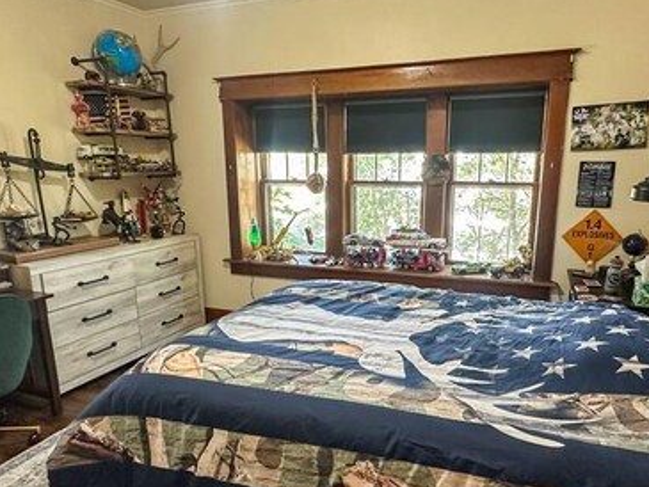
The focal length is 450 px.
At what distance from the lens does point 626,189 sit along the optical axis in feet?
8.71

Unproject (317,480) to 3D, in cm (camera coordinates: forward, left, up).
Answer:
(121, 1, -66)

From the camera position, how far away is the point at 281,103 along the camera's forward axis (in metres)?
3.72

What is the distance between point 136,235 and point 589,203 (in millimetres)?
3272

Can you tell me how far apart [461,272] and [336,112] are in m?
1.53

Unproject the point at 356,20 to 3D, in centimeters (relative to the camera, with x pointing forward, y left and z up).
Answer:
(324, -25, 153)

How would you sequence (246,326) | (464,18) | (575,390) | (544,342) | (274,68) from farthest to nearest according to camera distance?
(274,68) > (464,18) > (246,326) > (544,342) > (575,390)

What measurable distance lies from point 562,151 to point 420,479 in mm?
2441

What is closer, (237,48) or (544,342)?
(544,342)

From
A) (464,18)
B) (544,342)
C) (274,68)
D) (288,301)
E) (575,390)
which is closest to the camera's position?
(575,390)

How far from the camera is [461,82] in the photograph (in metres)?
2.97

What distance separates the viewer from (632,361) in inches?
54.3

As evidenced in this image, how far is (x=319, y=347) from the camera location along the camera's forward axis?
1.74 metres

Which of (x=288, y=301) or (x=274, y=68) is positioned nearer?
(x=288, y=301)

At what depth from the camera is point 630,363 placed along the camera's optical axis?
4.50ft

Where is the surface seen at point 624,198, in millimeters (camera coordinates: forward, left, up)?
(2666, -1895, 276)

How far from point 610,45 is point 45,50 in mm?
3653

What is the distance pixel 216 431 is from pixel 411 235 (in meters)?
2.27

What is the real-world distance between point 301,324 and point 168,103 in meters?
2.75

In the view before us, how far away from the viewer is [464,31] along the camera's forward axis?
9.63 feet

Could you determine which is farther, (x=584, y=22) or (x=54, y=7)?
(x=54, y=7)

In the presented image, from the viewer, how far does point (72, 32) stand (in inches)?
138

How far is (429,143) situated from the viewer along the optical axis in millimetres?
3220
